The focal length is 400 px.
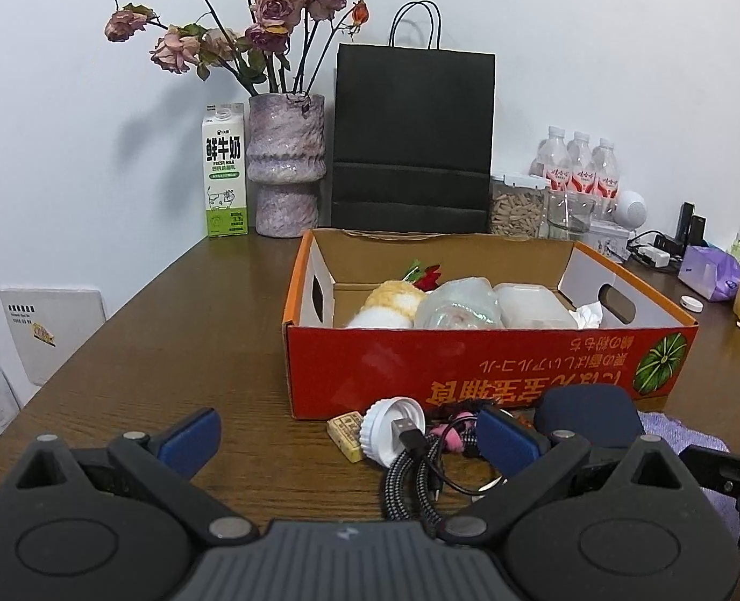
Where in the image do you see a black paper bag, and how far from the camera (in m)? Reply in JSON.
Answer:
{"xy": [413, 140], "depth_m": 0.593}

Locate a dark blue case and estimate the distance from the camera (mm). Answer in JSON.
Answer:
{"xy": [586, 417], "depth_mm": 212}

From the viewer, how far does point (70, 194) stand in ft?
2.321

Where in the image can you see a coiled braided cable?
(409, 481)

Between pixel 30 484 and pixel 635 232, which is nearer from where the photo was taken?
pixel 30 484

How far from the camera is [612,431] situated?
19.5 centimetres

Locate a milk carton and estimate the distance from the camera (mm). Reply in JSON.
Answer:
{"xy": [225, 170], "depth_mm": 616}

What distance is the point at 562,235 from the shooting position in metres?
0.624

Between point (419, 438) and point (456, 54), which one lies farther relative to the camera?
point (456, 54)

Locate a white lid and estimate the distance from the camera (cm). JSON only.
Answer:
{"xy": [384, 426], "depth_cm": 21.5}

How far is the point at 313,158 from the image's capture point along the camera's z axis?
0.608 meters

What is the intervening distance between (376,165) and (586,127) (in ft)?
1.488

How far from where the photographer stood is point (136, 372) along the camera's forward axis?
29.0 cm

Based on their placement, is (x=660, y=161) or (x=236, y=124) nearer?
(x=236, y=124)

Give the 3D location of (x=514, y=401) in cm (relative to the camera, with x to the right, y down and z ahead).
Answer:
(9.9, 6.8, 25.7)

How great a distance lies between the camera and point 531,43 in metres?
0.608

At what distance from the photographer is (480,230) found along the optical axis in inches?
25.24

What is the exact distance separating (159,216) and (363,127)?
18.21 inches

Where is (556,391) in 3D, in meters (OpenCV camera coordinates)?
(0.125, 0.059, 0.242)

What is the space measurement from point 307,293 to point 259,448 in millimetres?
119

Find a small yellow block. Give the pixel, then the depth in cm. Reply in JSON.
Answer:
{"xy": [347, 436], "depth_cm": 22.7}

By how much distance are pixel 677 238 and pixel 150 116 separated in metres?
1.200

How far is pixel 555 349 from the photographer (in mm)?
238
